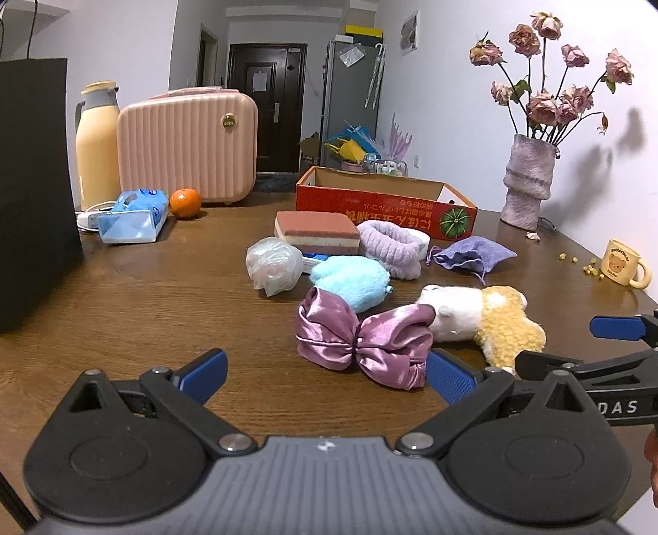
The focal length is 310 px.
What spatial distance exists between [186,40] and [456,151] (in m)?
2.733

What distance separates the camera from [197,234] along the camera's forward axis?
478 mm

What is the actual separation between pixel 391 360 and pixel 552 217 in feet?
2.978

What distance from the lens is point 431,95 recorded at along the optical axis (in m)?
1.665

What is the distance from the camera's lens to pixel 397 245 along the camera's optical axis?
36.9 centimetres

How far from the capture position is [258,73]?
13.041ft

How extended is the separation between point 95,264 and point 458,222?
602 mm

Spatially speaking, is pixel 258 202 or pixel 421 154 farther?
pixel 421 154

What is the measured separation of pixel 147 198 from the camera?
0.465 m

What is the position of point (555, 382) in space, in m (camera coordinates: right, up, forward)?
(0.073, -0.037, 0.076)

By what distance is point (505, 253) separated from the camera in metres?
0.441

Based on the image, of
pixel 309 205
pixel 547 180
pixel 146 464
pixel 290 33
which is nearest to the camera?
pixel 146 464

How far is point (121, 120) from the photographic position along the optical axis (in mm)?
483

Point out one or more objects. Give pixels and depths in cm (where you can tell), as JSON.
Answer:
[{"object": "crumpled plastic ball", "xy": [273, 265], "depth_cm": 31.3}, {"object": "thermos", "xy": [96, 138], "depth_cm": 49.9}, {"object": "open red cardboard box", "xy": [383, 200], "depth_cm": 51.7}, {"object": "lilac headband", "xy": [391, 246], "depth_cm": 37.1}, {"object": "tissue pack", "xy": [133, 215], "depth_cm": 40.9}, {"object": "black paper bag", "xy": [33, 184]}]

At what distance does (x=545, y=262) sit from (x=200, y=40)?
4.079m

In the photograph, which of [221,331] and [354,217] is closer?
[221,331]

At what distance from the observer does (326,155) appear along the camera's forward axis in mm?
3001

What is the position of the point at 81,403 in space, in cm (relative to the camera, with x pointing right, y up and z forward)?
(-7.5, -4.1, 6.5)
